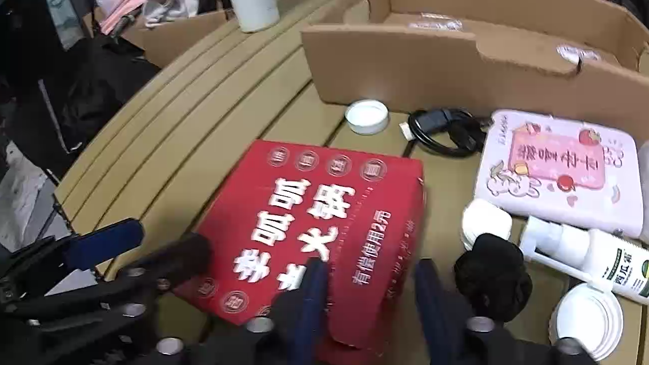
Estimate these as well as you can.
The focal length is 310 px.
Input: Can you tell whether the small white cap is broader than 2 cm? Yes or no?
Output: Yes.
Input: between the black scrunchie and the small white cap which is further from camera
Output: The small white cap.
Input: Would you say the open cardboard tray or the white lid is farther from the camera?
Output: The open cardboard tray.
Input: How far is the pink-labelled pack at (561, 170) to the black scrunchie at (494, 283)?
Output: Approx. 8.2 cm.
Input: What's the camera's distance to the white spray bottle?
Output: Approx. 11.5 cm.
